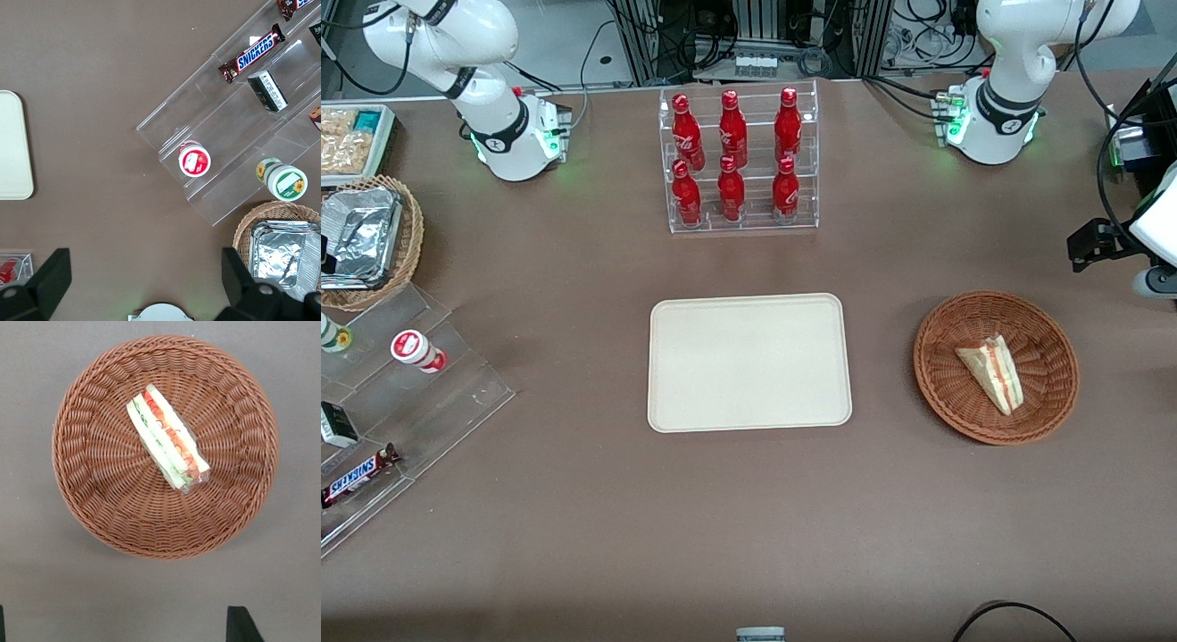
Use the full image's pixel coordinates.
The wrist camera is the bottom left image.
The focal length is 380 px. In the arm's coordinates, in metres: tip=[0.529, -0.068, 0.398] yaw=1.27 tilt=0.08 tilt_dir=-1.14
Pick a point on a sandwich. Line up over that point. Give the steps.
Sandwich: pixel (167, 439)
Where the gripper would land: (151, 469)
Offset right in the picture ≈ 0.021 m
Offset up in the picture ≈ 0.050 m
Picture right, in the arm's axes = (cos(yaw), sin(yaw)) = (cos(1.27), sin(1.27)) = (0.296, 0.955)
Picture up, in the arm's axes = (-sin(yaw), cos(yaw)) = (-0.955, 0.296)
Move = offset right × picture right + offset up × picture up = 0.021 × (0.296, 0.955) + 0.050 × (-0.955, 0.296) = (-0.042, 0.035) m
New position = tip + move = (0.529, -0.068) + (-0.042, 0.035) = (0.487, -0.033) m
Length of the move = √((-0.042)² + 0.035²) = 0.055 m
Lined up before the move (within 0.02 m)? 0.055 ≥ 0.02, so no
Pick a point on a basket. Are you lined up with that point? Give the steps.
Basket: pixel (94, 475)
Where the gripper would land: (151, 469)
Offset right in the picture ≈ -0.084 m
Offset up in the picture ≈ -0.010 m
Picture right, in the arm's axes = (cos(yaw), sin(yaw)) = (cos(1.27), sin(1.27)) = (0.296, 0.955)
Picture up, in the arm's axes = (-sin(yaw), cos(yaw)) = (-0.955, 0.296)
Move = offset right × picture right + offset up × picture up = -0.084 × (0.296, 0.955) + (-0.010) × (-0.955, 0.296) = (-0.015, -0.083) m
New position = tip + move = (0.529, -0.068) + (-0.015, -0.083) = (0.514, -0.151) m
Length of the move = √((-0.015)² + (-0.083)²) = 0.084 m
Lined up (within 0.02 m)? 0.084 ≥ 0.02, so no
